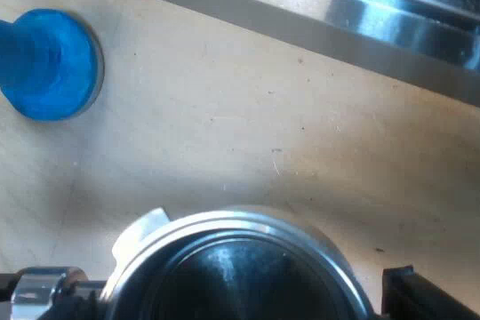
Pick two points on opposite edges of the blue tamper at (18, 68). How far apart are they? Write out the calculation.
Real size ≈ 4.2 cm
Edge pixels: (18, 111), (20, 17)
Apparent size = √((20 - 18)² + (111 - 17)²) = 94 px
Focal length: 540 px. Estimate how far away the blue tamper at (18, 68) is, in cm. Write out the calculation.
Distance = focal length × real size / apparent size = 540 × 4.2 / 94 = 24.1 cm
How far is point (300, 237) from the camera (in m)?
0.105
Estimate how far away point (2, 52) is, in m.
0.206
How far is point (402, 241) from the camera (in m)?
0.230
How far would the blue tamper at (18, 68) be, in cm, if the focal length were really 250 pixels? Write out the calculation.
Distance = focal length × real size / apparent size = 250 × 4.2 / 94 = 11.2 cm
